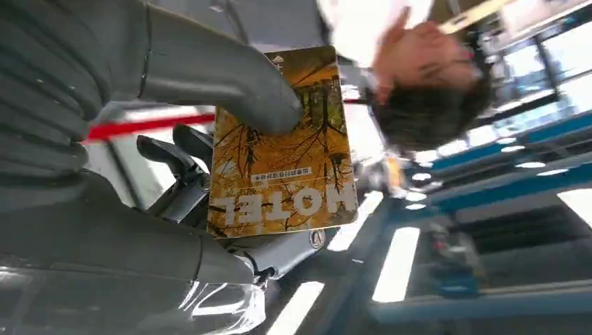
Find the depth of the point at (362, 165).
715 cm

